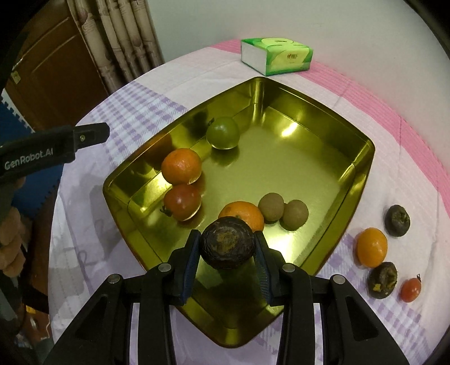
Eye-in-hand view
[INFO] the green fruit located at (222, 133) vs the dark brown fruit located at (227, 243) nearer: the dark brown fruit
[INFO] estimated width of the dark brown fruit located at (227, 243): 37mm
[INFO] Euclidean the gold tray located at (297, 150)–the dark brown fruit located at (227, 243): 149mm
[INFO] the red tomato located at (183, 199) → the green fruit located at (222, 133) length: 81mm
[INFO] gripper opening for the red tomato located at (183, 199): 32mm
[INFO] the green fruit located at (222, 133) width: 36mm
